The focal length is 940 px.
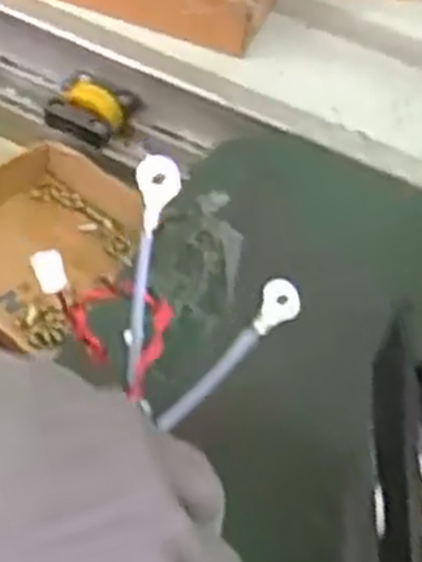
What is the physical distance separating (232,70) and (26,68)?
0.170 metres

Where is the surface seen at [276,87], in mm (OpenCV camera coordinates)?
(47, -142, 689)

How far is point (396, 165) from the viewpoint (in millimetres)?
653

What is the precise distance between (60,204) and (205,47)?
0.529 feet

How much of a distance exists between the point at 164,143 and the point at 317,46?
13.9cm

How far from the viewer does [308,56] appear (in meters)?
0.713

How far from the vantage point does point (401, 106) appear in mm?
690

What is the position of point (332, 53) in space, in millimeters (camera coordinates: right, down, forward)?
(91, -173, 720)

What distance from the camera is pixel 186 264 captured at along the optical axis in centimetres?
57.7

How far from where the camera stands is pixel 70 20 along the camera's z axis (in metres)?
0.712

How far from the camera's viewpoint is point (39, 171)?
0.684 metres

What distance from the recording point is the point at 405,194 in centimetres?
64.8

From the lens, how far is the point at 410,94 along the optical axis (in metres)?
0.696

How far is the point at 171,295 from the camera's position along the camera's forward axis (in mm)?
559

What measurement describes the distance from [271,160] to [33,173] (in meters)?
0.174

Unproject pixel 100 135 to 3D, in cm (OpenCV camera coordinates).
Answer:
(-8.1, -10.8, 68.7)
